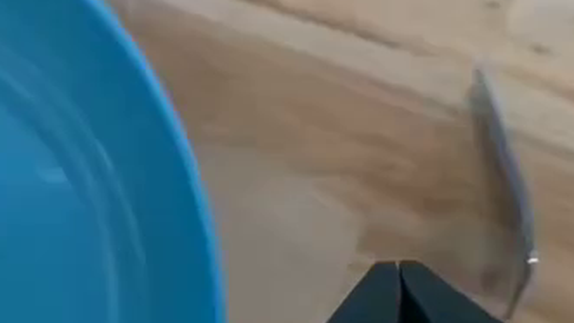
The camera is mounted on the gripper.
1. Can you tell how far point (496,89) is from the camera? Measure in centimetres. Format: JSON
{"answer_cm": 16.2}
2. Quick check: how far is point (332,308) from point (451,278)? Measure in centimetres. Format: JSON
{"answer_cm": 3.5}
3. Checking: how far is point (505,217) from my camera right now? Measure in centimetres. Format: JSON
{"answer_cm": 15.6}
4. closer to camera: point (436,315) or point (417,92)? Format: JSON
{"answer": "point (436,315)"}
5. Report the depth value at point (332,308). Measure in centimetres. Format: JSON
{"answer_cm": 16.0}
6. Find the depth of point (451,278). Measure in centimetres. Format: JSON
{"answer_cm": 15.6}
